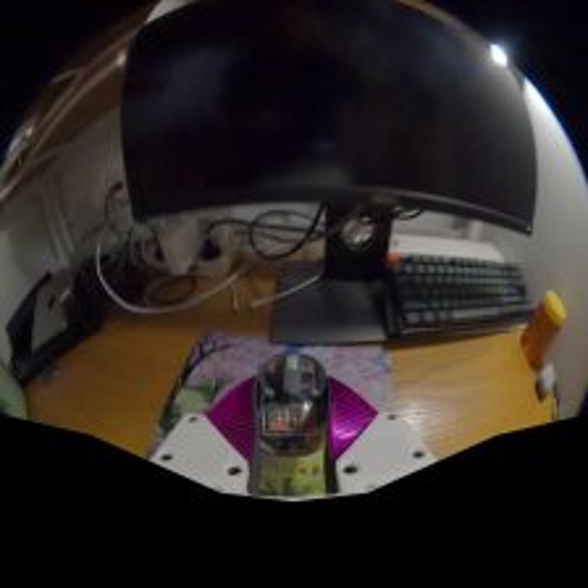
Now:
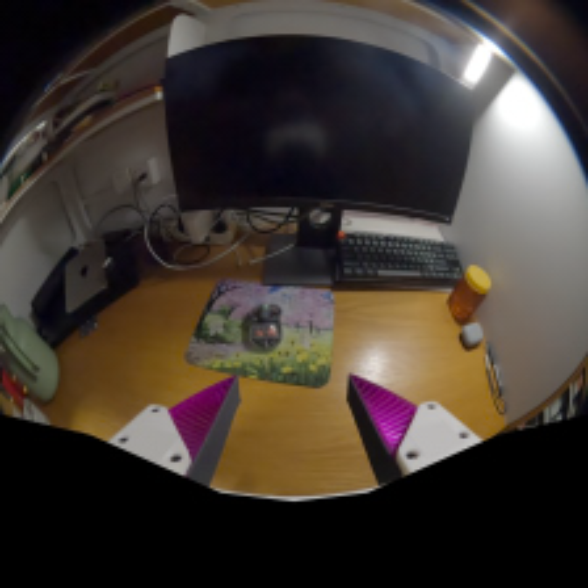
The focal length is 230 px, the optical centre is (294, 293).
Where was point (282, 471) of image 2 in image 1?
out of view
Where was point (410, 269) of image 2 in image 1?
[487, 304]
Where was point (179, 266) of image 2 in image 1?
[150, 307]
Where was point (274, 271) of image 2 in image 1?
[290, 319]
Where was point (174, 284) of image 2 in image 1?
[142, 334]
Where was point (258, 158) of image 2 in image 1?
[257, 111]
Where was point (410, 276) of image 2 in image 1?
[489, 316]
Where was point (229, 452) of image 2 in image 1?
out of view
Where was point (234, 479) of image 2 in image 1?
out of view
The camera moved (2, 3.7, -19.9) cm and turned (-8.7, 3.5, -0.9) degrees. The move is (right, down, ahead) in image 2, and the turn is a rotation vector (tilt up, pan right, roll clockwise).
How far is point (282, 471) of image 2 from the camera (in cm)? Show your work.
Same point in image 1: out of view, so can't triangulate
Depth by eye ≈ 26.2 cm
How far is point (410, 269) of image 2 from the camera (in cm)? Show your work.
Same point in image 1: (487, 304)
Lens distortion: too large to triangulate
Depth by eye ≈ 48.0 cm
